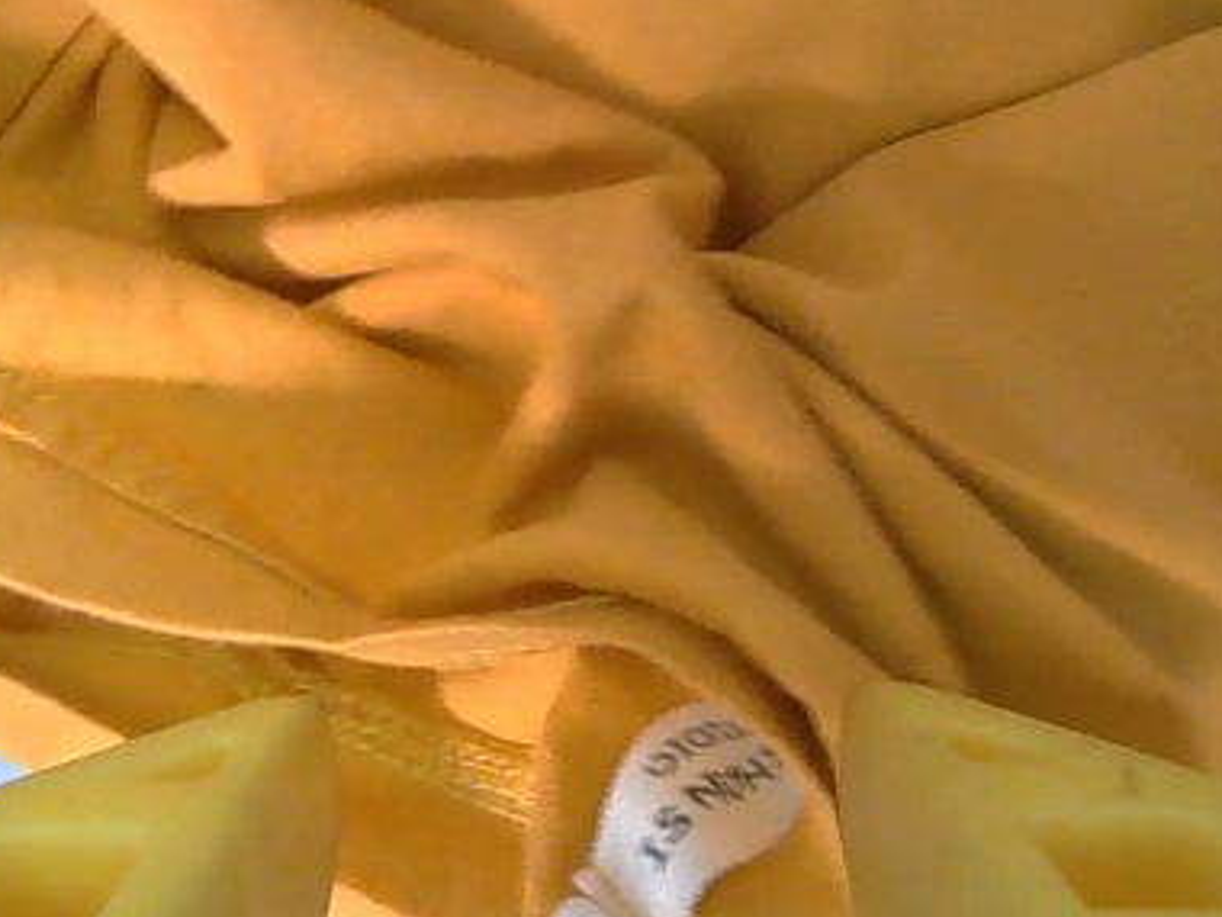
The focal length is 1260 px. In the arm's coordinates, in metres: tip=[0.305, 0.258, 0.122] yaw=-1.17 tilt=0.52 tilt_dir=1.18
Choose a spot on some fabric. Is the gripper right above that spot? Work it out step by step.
Fabric: at (512, 130)
Spot straight below the gripper: (709, 613)
Error right in the picture ≈ -0.026 m
Error up in the picture ≈ 0.048 m
Picture right, in the arm's axes = (cos(yaw), sin(yaw)) = (cos(-1.17), sin(-1.17)) = (0.390, -0.921)
Picture up, in the arm's axes = (-sin(yaw), cos(yaw)) = (0.921, 0.390)
Move = error right · picture right + error up · picture up = -0.026 · (0.390, -0.921) + 0.048 · (0.921, 0.390) = (0.034, 0.043) m
Goal = tip + move = (0.305, 0.258) + (0.034, 0.043) = (0.339, 0.301) m
Distance to move = √(0.034² + 0.043²) = 0.055 m
Lined up (within 0.02 m)? 0.055 ≥ 0.02, so no
